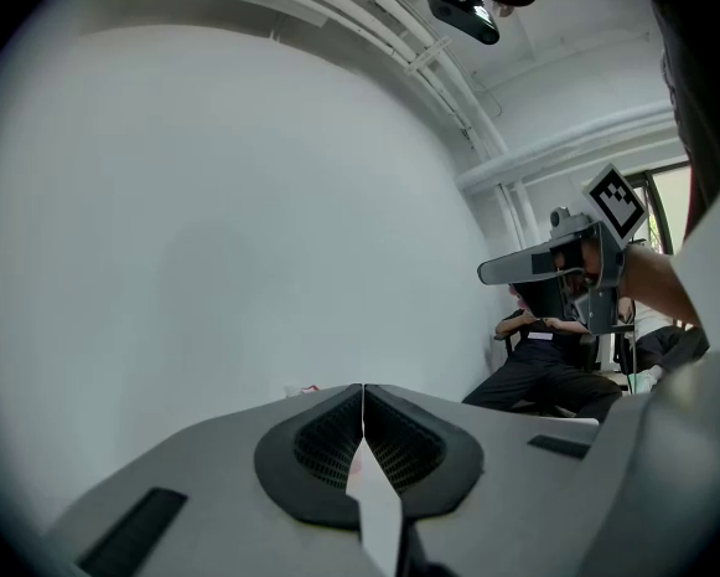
Q: How far does the camera sit from pixel (x=355, y=128) (m)?
A: 0.683m
Q: Could you tell me how far apart pixel (x=519, y=385) and pixel (x=362, y=253) really are (m)?
A: 1.073m
Q: Along the viewing direction, how far away is pixel (x=208, y=154) (m)?
A: 0.345m
Q: What is the depth value of pixel (x=341, y=258) (m)?
A: 0.536m
Q: Of the two, pixel (x=511, y=307) and pixel (x=519, y=385), which one is farther back?
A: pixel (x=511, y=307)
Q: How much further from the camera does pixel (x=362, y=253) appear to be than pixel (x=200, y=262) (m)?
A: 0.266m
Q: What is the Euclidean distance between pixel (x=341, y=258) and pixel (x=511, y=307) (m)?
A: 1.679m
Q: Could you work out the distance between pixel (x=355, y=128) and pixel (x=200, y=262) (m)?
A: 0.807m
